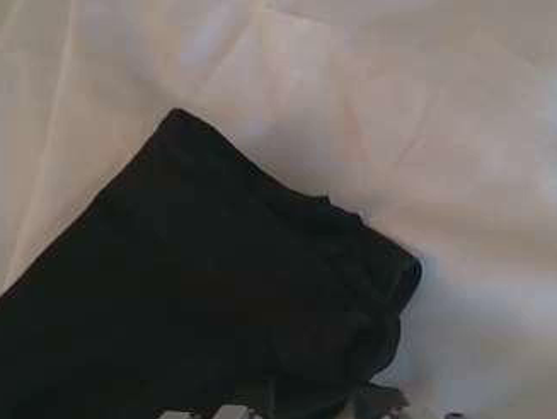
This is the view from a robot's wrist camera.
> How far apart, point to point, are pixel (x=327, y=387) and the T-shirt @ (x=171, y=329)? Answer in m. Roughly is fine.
0.07
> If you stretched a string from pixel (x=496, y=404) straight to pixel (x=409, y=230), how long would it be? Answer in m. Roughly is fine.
0.07
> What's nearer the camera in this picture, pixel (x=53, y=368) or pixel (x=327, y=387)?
pixel (x=327, y=387)
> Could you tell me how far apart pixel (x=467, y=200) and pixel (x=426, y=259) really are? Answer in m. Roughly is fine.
0.03
